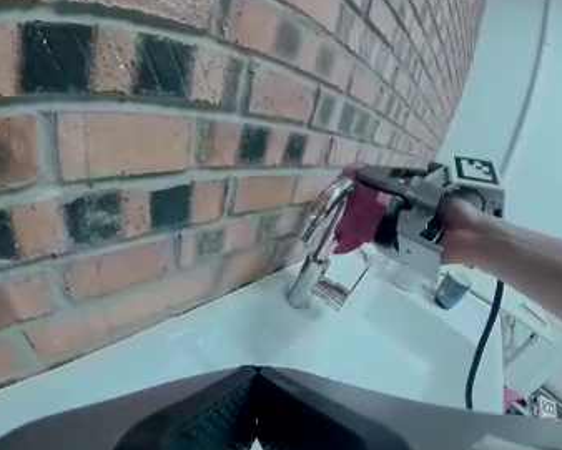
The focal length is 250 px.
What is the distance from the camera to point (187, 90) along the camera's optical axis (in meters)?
0.185

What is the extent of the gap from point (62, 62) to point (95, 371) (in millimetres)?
293

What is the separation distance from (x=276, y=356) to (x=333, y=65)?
1.388 ft

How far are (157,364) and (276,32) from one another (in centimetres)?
39.4

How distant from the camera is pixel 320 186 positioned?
43.7 centimetres

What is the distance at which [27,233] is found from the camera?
12.9 centimetres

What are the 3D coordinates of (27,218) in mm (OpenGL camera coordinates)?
(-177, 10, -127)

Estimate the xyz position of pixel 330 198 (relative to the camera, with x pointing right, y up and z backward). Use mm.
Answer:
(55, 30, -283)

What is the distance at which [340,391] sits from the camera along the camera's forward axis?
0.080 meters

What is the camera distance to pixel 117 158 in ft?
0.545

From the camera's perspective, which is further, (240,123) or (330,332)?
(330,332)

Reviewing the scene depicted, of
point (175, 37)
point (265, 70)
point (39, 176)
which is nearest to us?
point (39, 176)

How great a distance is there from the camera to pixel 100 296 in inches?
7.89

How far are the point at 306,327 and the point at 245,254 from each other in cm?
18.3

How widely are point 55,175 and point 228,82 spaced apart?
0.162 m

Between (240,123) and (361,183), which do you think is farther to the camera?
(361,183)

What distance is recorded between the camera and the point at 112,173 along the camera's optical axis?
0.168m

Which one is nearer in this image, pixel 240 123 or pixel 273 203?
pixel 240 123

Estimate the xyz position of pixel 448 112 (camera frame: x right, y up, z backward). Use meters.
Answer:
(0.818, 0.561, -1.090)

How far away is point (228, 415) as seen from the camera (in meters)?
0.076

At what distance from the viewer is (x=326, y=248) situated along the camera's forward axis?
0.407m

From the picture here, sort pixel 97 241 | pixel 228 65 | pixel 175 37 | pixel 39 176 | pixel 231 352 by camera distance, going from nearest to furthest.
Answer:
pixel 39 176, pixel 175 37, pixel 97 241, pixel 228 65, pixel 231 352

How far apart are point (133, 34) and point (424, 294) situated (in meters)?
0.783
